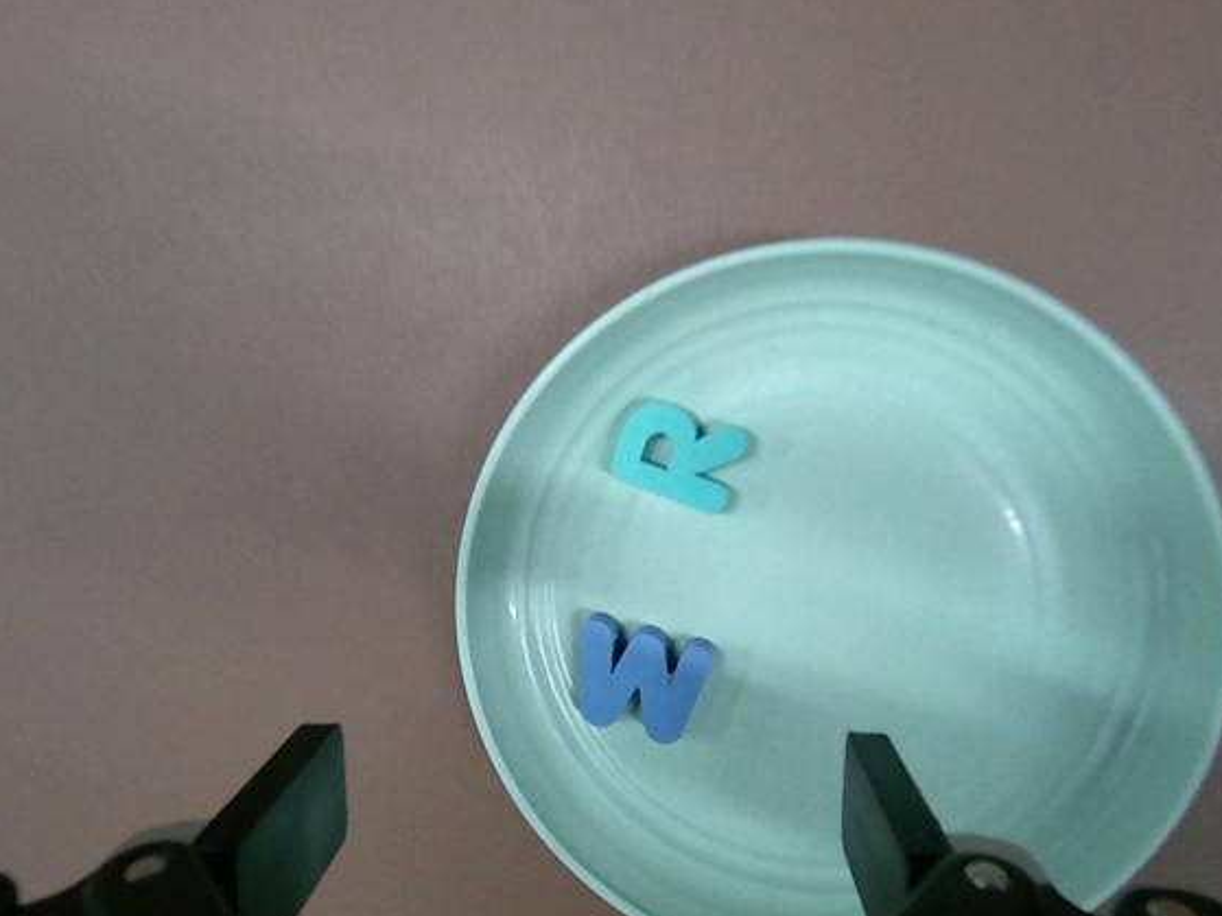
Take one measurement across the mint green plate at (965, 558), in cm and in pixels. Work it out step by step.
Actual size ≈ 19.9 cm
Edges: (464, 675), (1221, 513)
Size in the image = √((1221 − 464)² + (675 − 513)²) = 774 px
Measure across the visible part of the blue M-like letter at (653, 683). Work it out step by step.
Actual size ≈ 3.4 cm
Edges: (584, 665), (698, 695)
Size in the image = √((698 − 584)² + (695 − 665)²) = 118 px
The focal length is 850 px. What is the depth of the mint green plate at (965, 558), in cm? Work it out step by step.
Distance from the camera = focal length × actual size ÷ size in the image = 850 × 19.9 ÷ 774 = 21.9 cm
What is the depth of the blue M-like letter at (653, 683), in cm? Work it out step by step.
Distance from the camera = focal length × actual size ÷ size in the image = 850 × 3.4 ÷ 118 = 24.5 cm
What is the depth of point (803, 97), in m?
0.233
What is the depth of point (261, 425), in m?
0.267
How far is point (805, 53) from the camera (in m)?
0.232
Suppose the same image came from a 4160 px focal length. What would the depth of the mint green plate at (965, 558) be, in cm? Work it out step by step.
Distance from the camera = focal length × actual size ÷ size in the image = 4160 × 19.9 ÷ 774 = 107.0 cm
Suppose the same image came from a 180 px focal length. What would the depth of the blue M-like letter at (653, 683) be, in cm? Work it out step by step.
Distance from the camera = focal length × actual size ÷ size in the image = 180 × 3.4 ÷ 118 = 5.2 cm
